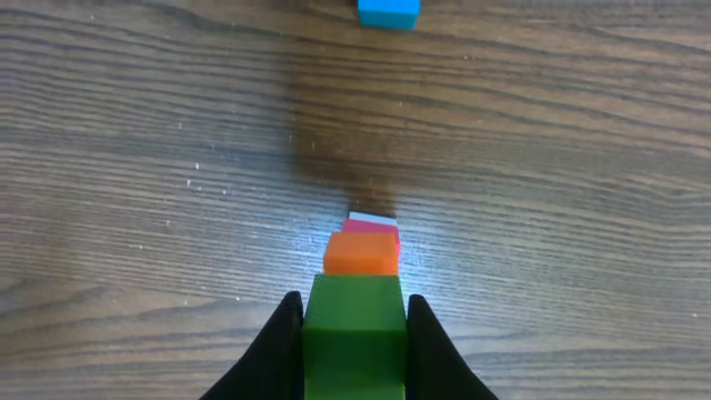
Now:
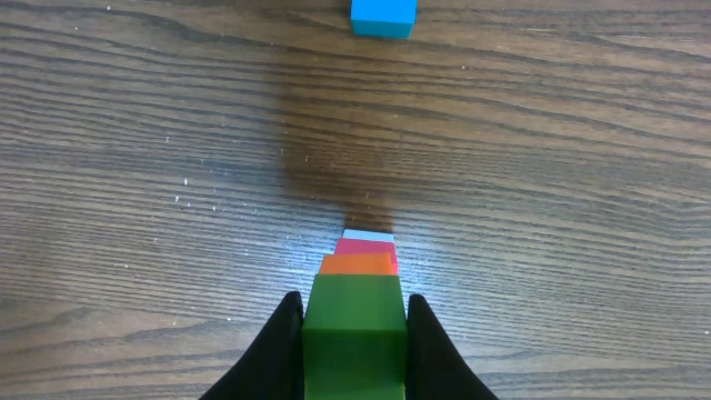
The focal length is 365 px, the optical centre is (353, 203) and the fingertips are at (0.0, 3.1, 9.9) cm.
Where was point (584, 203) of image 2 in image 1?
[580, 190]
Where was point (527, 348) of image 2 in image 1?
[523, 329]
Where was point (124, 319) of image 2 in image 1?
[138, 298]
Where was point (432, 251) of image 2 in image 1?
[433, 235]
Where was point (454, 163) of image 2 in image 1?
[456, 151]
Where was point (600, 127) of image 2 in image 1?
[596, 116]
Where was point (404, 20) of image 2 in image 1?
[409, 11]
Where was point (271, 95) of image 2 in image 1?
[281, 83]
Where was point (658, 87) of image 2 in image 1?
[653, 77]
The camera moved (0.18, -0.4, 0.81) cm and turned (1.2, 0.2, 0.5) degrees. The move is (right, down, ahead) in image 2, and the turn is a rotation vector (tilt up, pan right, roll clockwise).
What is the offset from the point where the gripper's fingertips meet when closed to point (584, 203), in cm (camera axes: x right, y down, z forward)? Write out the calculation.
Match in image 1: (580, 190)
Lens distortion: small
Without the rotation = (580, 190) rotated by (-1.2, -0.2, -0.5) degrees = (578, 196)
Disparity in y = 196 - 203 = -7 px, too small to triangulate
Depth ≈ 18.2 cm
Right of the camera = (x - centre x) × depth / focal length = (584 - 353) × 18.2 / 365 = 11.5 cm
Down from the camera = (y - centre y) × depth / focal length = (203 - 203) × 18.2 / 365 = 0.0 cm
Offset = (right, down, depth) - fingertips = (11.5, 0.0, 18.2) - (0.0, 3.1, 9.9) = (11.5, -3.1, 8.3) cm
Is that point where the fingertips would close? no
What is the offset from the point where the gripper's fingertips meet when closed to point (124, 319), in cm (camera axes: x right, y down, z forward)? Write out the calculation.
Match in image 1: (138, 298)
Lens distortion: small
Without the rotation = (138, 298) rotated by (-1.2, -0.2, -0.5) degrees = (136, 308)
Disparity in x = 136 - 124 = 12 px
Pixels from centre = 136 - 353 = -217 px
Depth = (focal length × move right - pixels from centre × move ahead) / disparity = (365 × 0.18 - (-217) × 0.81) / 12 = (65.7 - (-175.77)) / 12 = 241.47 / 12 = 20.1 cm
Right of the camera = (x - centre x) × depth / focal length = (124 - 353) × 20.1 / 365 = -12.6 cm
Down from the camera = (y - centre y) × depth / focal length = (319 - 203) × 20.1 / 365 = 6.4 cm
Offset = (right, down, depth) - fingertips = (-12.6, 6.4, 20.1) - (0.0, 3.1, 9.9) = (-12.6, 3.3, 10.2) cm
Is that point where the fingertips would close? no
